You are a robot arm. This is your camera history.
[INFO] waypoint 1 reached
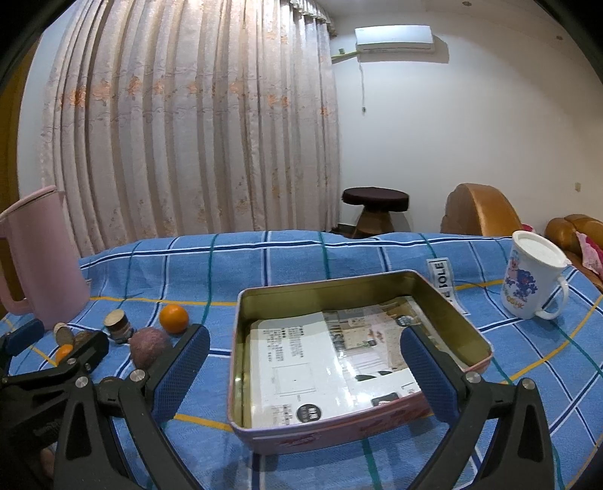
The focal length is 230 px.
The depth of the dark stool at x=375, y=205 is 1.834m.
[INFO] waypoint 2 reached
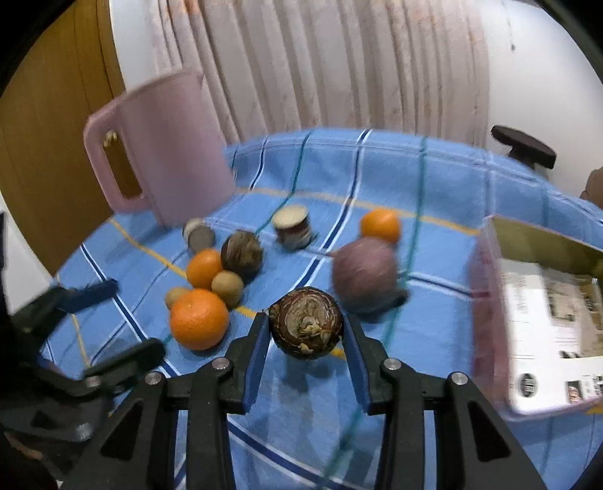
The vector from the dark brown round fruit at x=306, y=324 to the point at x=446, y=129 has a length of 1.867m.
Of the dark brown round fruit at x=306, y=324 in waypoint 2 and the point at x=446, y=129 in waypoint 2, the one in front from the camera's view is the dark brown round fruit at x=306, y=324 in waypoint 2.
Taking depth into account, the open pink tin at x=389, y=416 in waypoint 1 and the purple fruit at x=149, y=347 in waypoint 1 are 0.191m apart.
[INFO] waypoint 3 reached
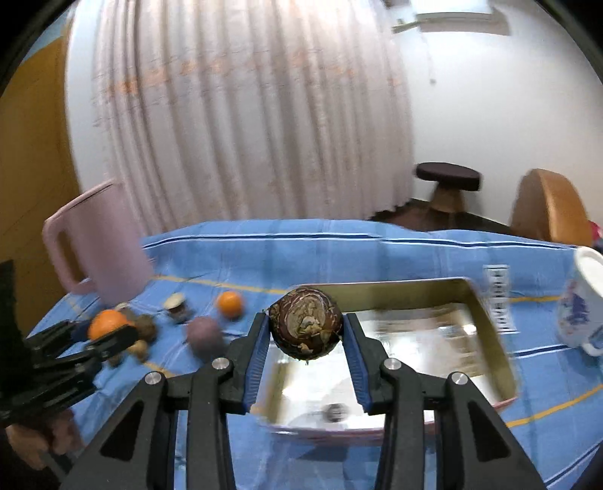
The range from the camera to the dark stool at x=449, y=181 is 1.460m.
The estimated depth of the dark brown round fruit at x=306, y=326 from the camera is 0.107m.
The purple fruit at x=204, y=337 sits 0.201m from the camera.
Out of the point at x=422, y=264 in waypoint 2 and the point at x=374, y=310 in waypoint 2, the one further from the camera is the point at x=422, y=264 in waypoint 2.
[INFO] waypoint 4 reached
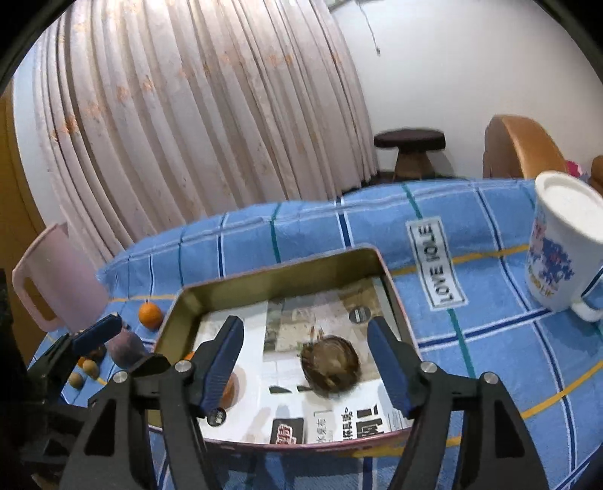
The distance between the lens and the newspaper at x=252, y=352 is 0.190m.
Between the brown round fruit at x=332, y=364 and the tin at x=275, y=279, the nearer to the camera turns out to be the brown round fruit.
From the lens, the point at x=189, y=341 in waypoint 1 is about 0.086m away.
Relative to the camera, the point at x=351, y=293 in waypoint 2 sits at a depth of 0.136m.
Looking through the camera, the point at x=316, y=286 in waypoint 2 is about 0.183m away.
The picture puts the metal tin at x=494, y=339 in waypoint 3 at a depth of 0.146m.
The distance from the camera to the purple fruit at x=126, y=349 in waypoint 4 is 0.183m.
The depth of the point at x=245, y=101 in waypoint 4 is 1.019m.
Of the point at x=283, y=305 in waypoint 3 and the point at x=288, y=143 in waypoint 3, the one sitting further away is the point at x=288, y=143 in waypoint 3.
